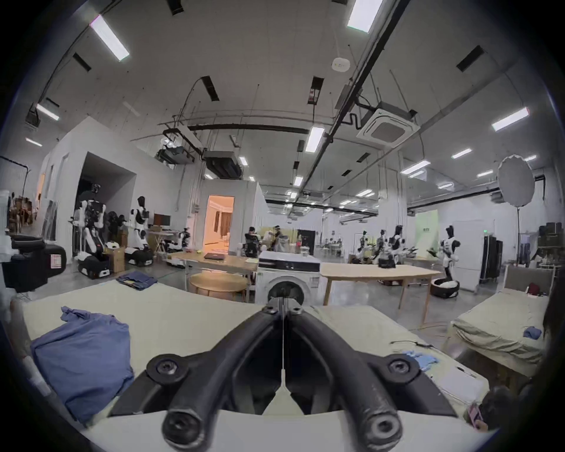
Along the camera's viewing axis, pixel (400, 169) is 5.37 meters out.
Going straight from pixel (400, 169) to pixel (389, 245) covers 3.71 meters.
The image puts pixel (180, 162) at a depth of 5.09 meters.
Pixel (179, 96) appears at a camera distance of 3.62 meters.
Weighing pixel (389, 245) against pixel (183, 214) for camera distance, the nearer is pixel (389, 245).
